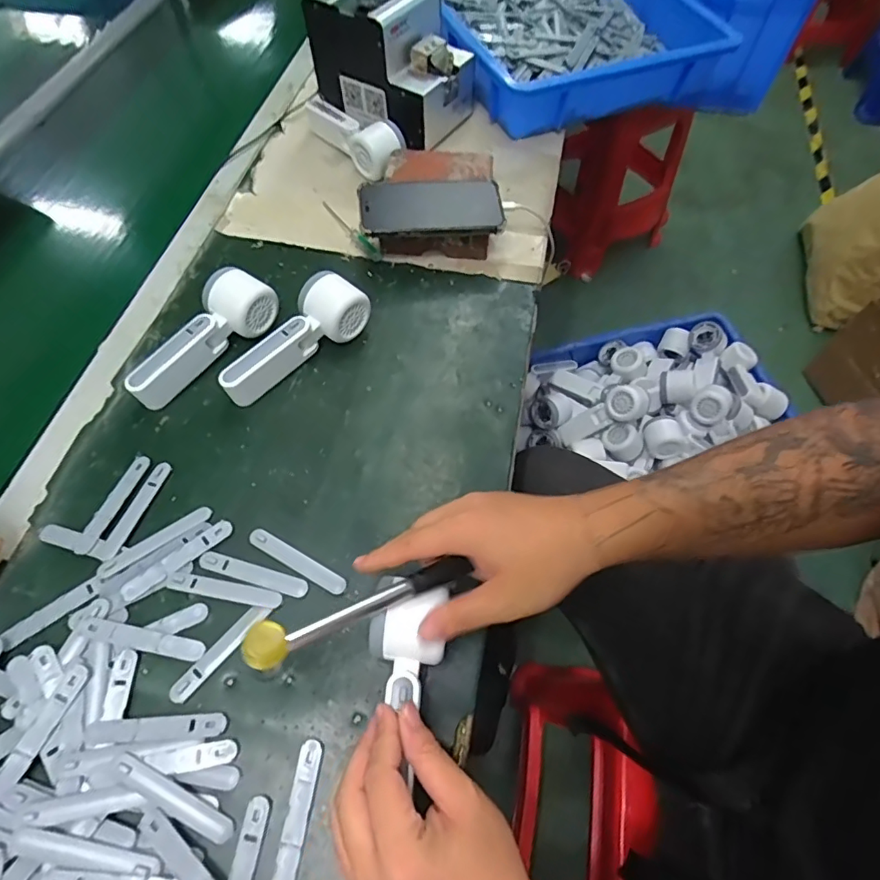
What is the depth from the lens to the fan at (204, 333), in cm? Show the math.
Edge pixels: (259, 279), (149, 410)
Actual span across the line of sight ≈ 17.1 cm
Span in pixels = √((259 − 149)² + (410 − 279)²) = 171 px
Focal length ≈ 520 px
Depth = focal length × actual span / span in pixels = 520 × 17.1 / 171 = 52.0 cm
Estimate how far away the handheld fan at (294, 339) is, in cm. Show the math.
Edge pixels: (354, 286), (239, 407)
Actual span across the line of sight ≈ 16.8 cm
Span in pixels = √((354 − 239)² + (407 − 286)²) = 167 px
Depth = focal length × actual span / span in pixels = 520 × 16.8 / 167 = 52.3 cm
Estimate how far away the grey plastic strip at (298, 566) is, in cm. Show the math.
Edge pixels: (250, 533), (344, 591)
Actual span across the line of sight ≈ 9.4 cm
Span in pixels = √((344 − 250)² + (591 − 533)²) = 110 px
Depth = focal length × actual span / span in pixels = 520 × 9.4 / 110 = 44.4 cm
